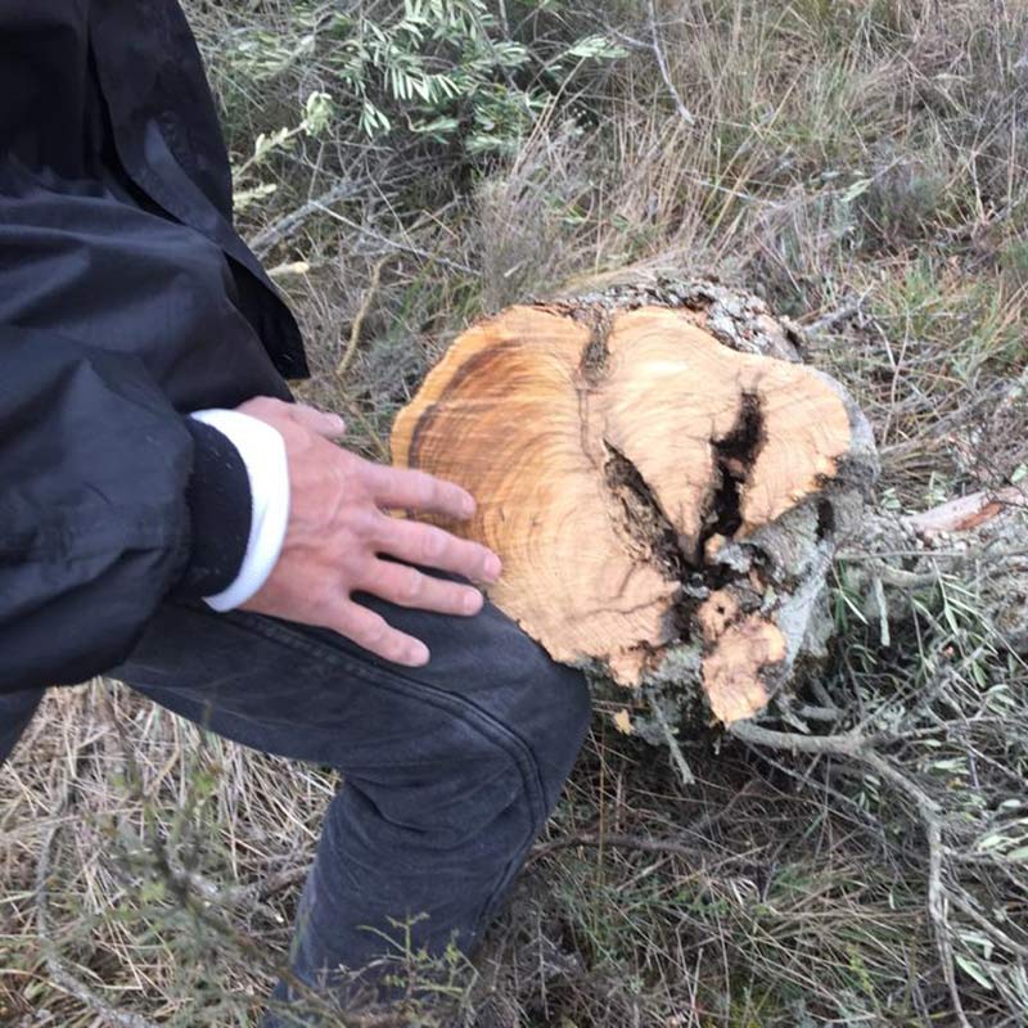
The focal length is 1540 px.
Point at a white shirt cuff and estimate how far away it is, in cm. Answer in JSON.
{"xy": [262, 500], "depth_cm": 92.7}
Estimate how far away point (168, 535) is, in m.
0.86
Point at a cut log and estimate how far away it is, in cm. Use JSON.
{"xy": [650, 483], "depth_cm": 109.7}
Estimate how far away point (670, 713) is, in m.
1.18
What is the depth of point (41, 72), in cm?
95.5
